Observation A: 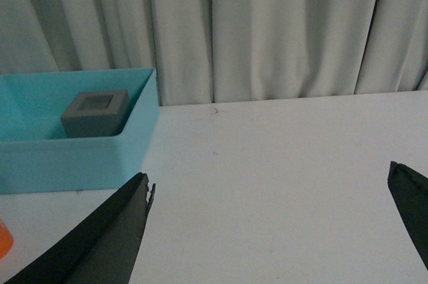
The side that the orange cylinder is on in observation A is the left.
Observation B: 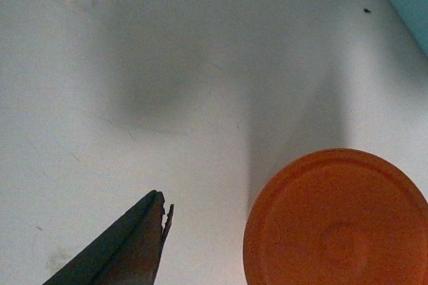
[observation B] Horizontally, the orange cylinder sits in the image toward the right.
